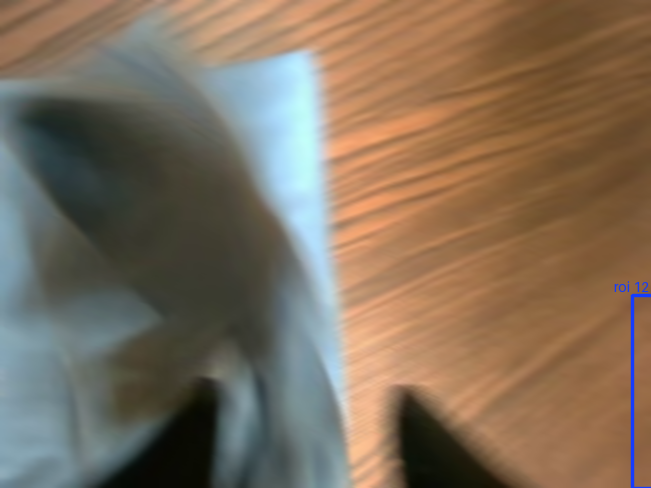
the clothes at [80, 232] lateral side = left
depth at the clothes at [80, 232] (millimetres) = 194
